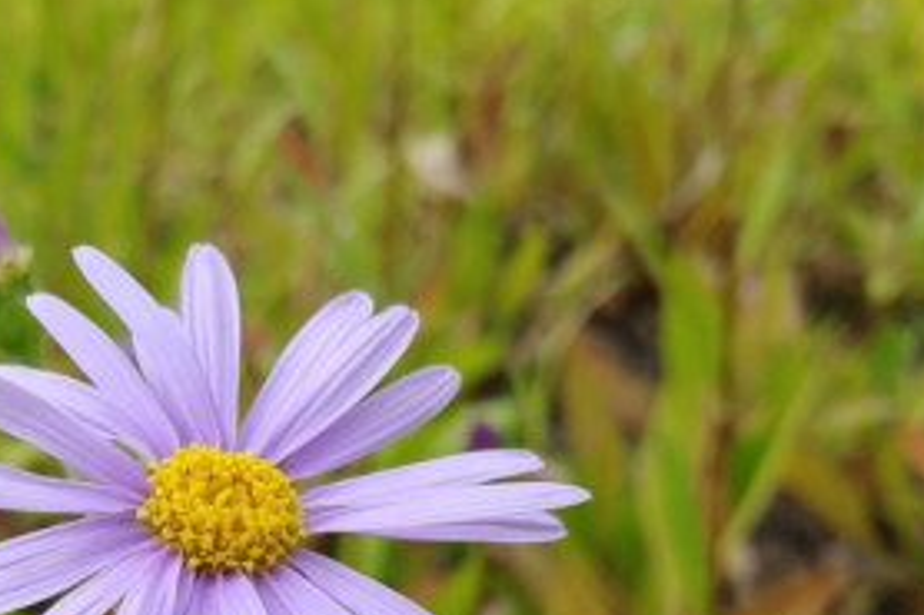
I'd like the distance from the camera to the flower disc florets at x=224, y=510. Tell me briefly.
Maybe 15 centimetres.
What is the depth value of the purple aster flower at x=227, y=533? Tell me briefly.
15 centimetres from the camera.
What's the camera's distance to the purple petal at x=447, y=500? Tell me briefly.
Depth: 14 centimetres.
